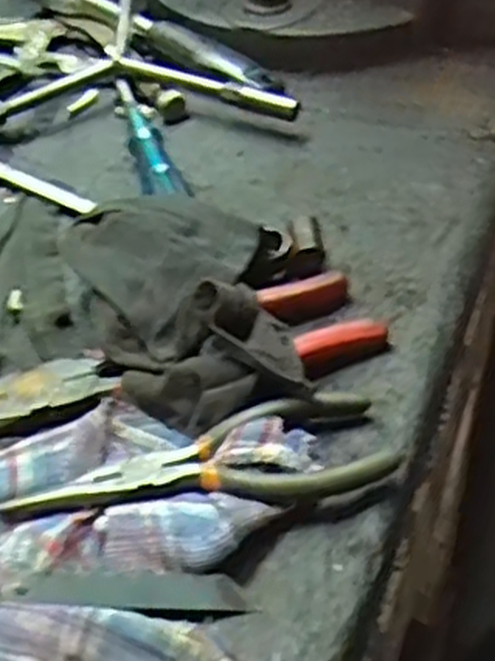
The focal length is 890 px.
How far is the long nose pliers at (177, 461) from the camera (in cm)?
35.3
